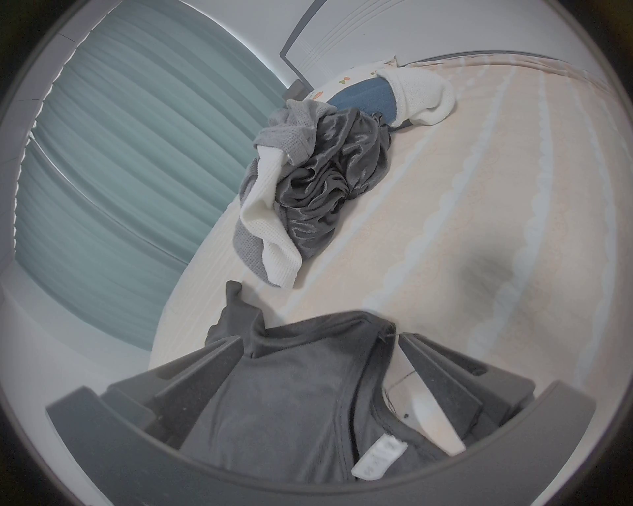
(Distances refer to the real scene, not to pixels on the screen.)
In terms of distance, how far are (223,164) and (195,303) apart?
113.7 cm

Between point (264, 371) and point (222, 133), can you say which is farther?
point (222, 133)

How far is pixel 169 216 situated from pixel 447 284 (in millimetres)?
1663

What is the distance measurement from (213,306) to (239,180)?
3.983 ft

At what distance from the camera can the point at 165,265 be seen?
1241 mm

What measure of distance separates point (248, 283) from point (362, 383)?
0.23 m

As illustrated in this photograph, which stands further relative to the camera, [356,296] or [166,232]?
[166,232]

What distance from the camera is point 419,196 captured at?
0.15 meters

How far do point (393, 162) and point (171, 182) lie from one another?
1513 millimetres

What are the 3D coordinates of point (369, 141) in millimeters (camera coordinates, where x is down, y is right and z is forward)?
(-130, 62, 174)

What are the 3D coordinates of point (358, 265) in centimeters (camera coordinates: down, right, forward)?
(1.2, 4.0, 15.8)

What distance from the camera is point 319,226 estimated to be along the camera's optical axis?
0.18 meters

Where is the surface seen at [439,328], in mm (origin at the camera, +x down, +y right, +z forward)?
(49, 80, 90)

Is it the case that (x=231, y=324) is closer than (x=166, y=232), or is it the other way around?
(x=231, y=324)

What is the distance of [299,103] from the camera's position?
0.18 m

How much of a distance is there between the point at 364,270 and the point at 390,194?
94 mm

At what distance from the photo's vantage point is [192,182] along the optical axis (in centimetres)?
108.7

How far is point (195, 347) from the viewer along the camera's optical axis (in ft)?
0.99

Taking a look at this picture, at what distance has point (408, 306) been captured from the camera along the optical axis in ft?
0.36

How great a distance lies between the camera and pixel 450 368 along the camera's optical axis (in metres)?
0.05

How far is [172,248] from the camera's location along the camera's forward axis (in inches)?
48.42

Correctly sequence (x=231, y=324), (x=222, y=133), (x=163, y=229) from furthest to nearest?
(x=163, y=229)
(x=222, y=133)
(x=231, y=324)

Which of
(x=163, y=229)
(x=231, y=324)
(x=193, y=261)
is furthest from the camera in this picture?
(x=163, y=229)
